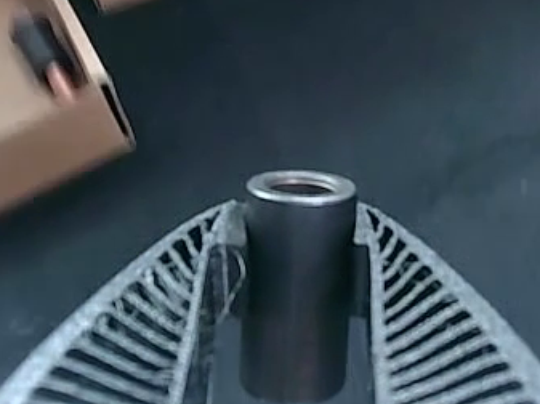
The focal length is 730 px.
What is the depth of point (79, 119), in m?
0.306
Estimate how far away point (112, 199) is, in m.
0.314
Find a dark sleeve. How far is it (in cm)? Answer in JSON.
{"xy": [298, 297], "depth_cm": 12.4}
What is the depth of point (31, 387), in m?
0.087
